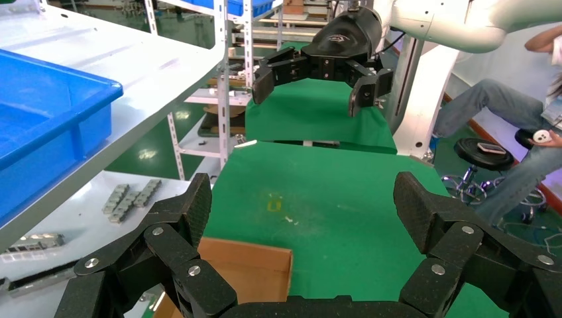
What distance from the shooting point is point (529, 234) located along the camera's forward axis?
187.3 centimetres

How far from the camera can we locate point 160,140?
7.903ft

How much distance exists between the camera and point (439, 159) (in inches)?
100.11

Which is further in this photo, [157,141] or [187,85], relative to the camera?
[157,141]

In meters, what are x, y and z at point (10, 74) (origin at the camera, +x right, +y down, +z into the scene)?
(-0.331, -0.108, 0.350)

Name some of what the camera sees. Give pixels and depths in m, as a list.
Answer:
- box (252,269): 0.520 m

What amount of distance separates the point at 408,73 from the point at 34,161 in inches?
72.11

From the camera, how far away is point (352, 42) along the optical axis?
337 millimetres

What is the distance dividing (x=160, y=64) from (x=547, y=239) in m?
2.431

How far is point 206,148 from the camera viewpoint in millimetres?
1709

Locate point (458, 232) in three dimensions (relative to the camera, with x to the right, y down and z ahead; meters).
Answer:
(0.063, 0.025, 0.102)

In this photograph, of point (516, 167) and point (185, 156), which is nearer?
point (516, 167)

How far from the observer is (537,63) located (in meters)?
2.241

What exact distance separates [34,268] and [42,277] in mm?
67

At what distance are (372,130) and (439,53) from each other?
0.755m

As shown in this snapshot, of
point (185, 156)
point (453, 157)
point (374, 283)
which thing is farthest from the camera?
point (453, 157)

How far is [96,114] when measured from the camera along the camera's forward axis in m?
0.315

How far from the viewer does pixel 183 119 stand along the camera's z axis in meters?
2.664
